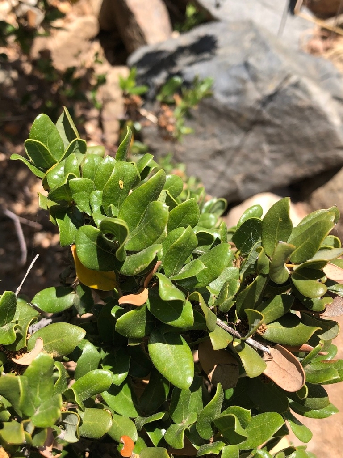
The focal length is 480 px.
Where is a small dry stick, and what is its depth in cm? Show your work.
Position in the image: (240, 337)
Edges: (216, 322), (270, 354)
Size in the image = √((270 − 216)² + (354 − 322)²) = 63 px
Physical size ≈ 3.7 cm
Distance = focal length × physical size ÷ size in the image = 480 × 3.7 ÷ 63 = 28.2 cm
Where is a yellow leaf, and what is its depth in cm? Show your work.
Position in the image: (94, 275)
Edges: (71, 252), (113, 288)
Size in the image = √((113 − 71)² + (288 − 252)²) = 55 px
Physical size ≈ 3.4 cm
Distance = focal length × physical size ÷ size in the image = 480 × 3.4 ÷ 55 = 29.7 cm
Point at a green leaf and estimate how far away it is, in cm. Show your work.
Position in the image: (141, 200)
Edges: (125, 221), (164, 171)
Size in the image = √((164 − 125)² + (221 − 171)²) = 63 px
Physical size ≈ 3.5 cm
Distance = focal length × physical size ÷ size in the image = 480 × 3.5 ÷ 63 = 26.7 cm
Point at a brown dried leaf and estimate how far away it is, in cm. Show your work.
Position in the image: (218, 365)
Edges: (200, 343), (235, 385)
Size in the image = √((235 − 200)² + (385 − 343)²) = 55 px
Physical size ≈ 3.4 cm
Distance = focal length × physical size ÷ size in the image = 480 × 3.4 ÷ 55 = 29.7 cm
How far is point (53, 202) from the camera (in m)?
0.284
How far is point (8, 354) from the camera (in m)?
0.275
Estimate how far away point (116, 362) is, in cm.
29.6
